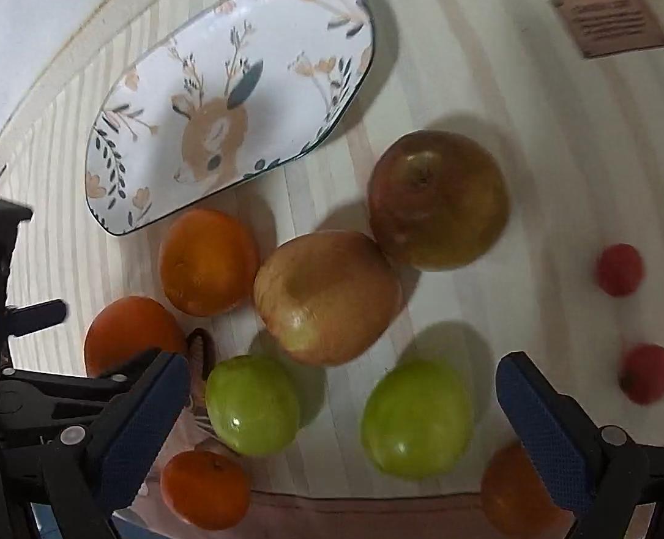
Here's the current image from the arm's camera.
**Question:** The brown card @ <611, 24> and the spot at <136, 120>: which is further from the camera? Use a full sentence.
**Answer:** Of the brown card @ <611, 24> and the spot at <136, 120>, the one sitting further away is the spot at <136, 120>.

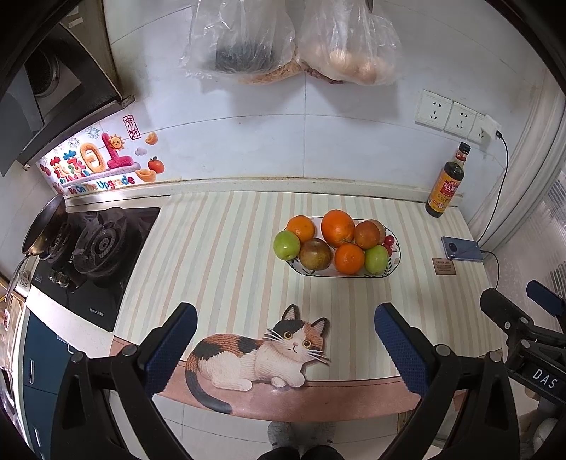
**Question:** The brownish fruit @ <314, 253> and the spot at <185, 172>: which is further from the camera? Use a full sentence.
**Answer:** Of the brownish fruit @ <314, 253> and the spot at <185, 172>, the one sitting further away is the spot at <185, 172>.

